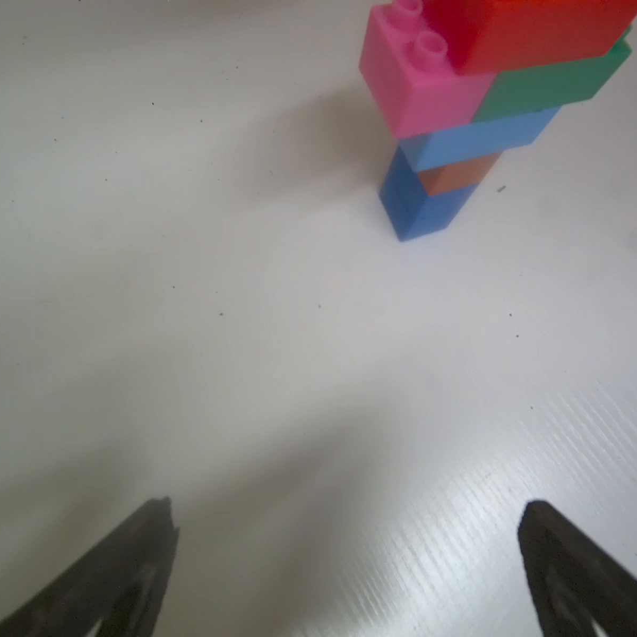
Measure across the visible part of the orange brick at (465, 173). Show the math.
Physical size ≈ 3.4 cm
Opposite edges: (423, 184), (492, 167)
Size in pixels = √((492 - 423)² + (184 - 167)²) = 71 px
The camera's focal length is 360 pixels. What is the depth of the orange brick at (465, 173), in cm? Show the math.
Depth = focal length × physical size / size in pixels = 360 × 3.4 / 71 = 17.2 cm
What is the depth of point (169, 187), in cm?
17.7
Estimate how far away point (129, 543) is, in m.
0.08
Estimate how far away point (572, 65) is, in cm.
11.8
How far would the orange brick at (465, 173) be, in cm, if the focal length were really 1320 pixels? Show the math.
Depth = focal length × physical size / size in pixels = 1320 × 3.4 / 71 = 63.2 cm
